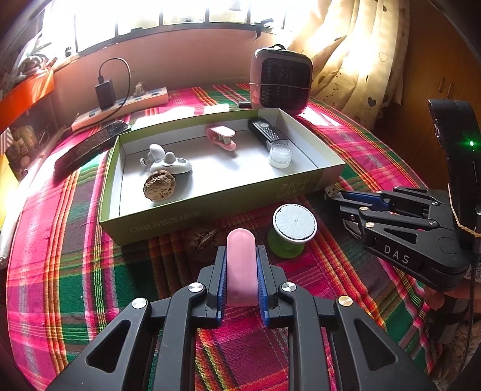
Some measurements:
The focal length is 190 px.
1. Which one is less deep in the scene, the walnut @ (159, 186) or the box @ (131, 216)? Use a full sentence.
Between the walnut @ (159, 186) and the box @ (131, 216), the one closer to the camera is the box.
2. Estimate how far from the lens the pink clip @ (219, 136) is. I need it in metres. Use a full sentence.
The pink clip @ (219, 136) has a depth from the camera of 0.227 m.
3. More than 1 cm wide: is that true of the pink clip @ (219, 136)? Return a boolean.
True
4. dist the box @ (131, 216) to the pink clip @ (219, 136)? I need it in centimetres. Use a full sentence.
The segment joining the box @ (131, 216) and the pink clip @ (219, 136) has a length of 15.5 cm.
